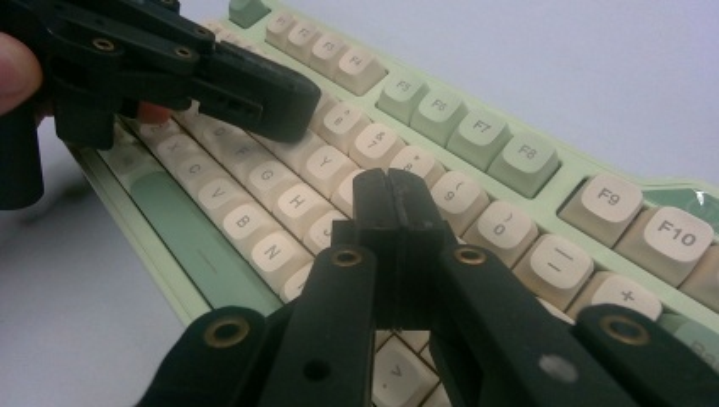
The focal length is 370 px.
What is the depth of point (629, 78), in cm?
18.6
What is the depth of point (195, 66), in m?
0.121
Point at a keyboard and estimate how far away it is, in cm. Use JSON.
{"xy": [226, 199], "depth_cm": 14.2}
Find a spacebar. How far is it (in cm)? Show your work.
Position in the image: (231, 285)
Edge pixels: (181, 265), (219, 233)
Size in the image = sqrt((219 - 181)^2 + (265 - 233)^2) = 50 px
Real size ≈ 1.7 cm
Depth = focal length * real size / size in the image = 370 * 1.7 / 50 = 12.6 cm
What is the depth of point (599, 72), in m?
0.192
